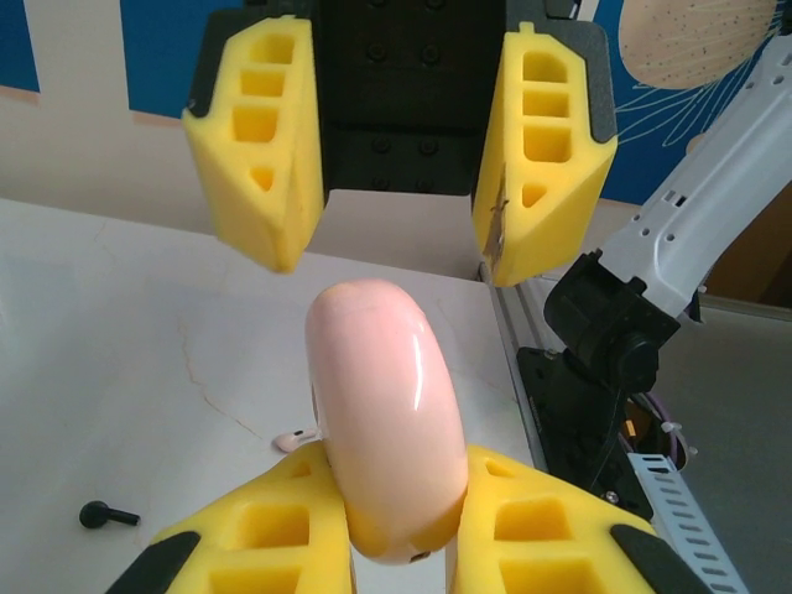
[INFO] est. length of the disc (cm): 4.2
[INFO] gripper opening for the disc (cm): 2.1
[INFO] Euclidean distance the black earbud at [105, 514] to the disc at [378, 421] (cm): 30.1
